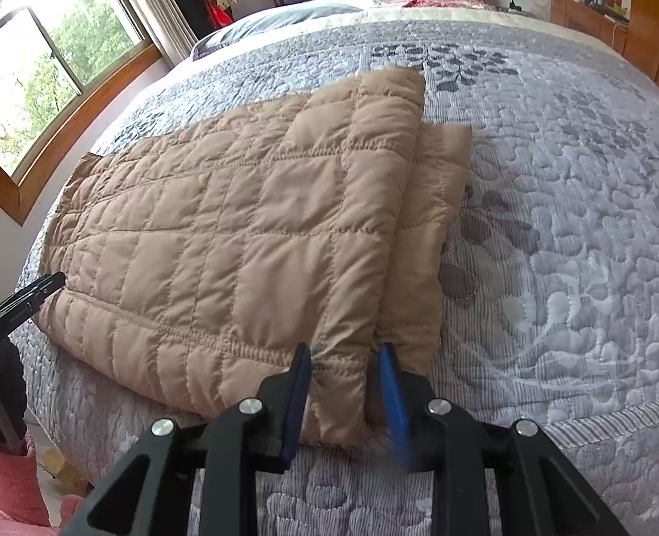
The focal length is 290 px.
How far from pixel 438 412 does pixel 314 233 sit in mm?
101

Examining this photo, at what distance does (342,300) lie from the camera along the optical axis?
124 mm

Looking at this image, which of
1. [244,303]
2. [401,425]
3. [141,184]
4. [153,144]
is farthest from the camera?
[153,144]

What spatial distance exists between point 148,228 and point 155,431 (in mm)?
174

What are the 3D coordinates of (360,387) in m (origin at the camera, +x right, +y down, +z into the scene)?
(0.012, 0.047, 0.110)

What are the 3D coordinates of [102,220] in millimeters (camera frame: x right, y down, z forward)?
(-226, -49, 226)

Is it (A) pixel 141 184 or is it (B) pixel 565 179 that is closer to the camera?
(B) pixel 565 179

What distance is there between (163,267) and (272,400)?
132 millimetres

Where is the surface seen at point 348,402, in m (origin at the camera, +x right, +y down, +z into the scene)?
(0.007, 0.053, 0.109)

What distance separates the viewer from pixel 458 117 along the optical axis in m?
0.230

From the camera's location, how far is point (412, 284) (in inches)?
5.12

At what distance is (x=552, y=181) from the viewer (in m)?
0.175

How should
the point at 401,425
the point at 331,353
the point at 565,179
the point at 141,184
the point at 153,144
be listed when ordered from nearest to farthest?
the point at 401,425
the point at 331,353
the point at 565,179
the point at 141,184
the point at 153,144

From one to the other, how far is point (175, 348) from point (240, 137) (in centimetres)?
16.6

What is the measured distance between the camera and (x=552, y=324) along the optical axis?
134mm

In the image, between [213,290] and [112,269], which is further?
[112,269]

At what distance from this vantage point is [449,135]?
16.9 centimetres

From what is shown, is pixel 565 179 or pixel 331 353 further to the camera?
pixel 565 179

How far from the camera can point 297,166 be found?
0.555 feet

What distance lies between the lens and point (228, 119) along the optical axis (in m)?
0.246

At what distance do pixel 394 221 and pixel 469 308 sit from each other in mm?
70

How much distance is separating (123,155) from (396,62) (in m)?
0.383

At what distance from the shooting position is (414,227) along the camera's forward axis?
0.140m
